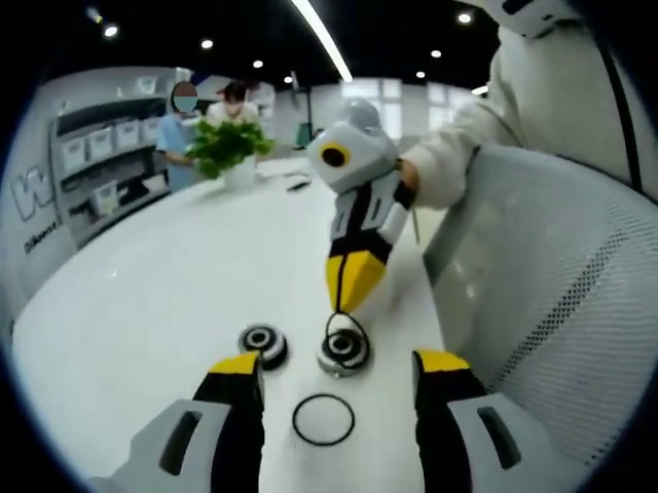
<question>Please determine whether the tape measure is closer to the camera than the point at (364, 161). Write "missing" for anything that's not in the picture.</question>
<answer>missing</answer>
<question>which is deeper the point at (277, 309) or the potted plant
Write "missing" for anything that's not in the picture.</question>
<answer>the potted plant</answer>
